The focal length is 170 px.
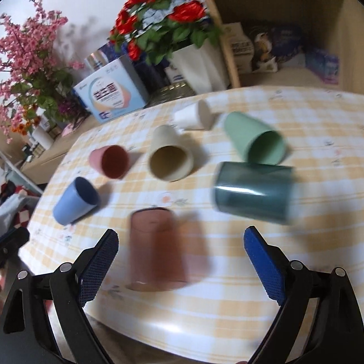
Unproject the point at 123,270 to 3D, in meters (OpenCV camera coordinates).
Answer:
(-0.088, 0.132, 0.226)

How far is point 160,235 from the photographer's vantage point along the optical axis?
7.23 inches

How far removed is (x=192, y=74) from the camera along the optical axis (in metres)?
0.44

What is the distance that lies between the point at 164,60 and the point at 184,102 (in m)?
0.34

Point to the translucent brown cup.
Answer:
(155,249)

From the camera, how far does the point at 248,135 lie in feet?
0.70

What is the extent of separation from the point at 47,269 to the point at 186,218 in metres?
0.35

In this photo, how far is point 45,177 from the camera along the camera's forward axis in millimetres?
1114

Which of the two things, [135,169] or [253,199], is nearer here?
[253,199]

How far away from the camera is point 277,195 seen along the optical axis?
155 millimetres

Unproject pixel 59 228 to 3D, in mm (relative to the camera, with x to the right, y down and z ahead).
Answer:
(-302, 112, 338)

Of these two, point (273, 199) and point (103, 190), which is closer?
point (273, 199)

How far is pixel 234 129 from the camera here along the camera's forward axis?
25.3 cm

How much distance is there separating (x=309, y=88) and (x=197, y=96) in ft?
1.14

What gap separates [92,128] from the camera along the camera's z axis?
2.515 ft

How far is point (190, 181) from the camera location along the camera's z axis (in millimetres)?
287

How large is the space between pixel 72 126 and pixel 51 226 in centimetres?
84.1
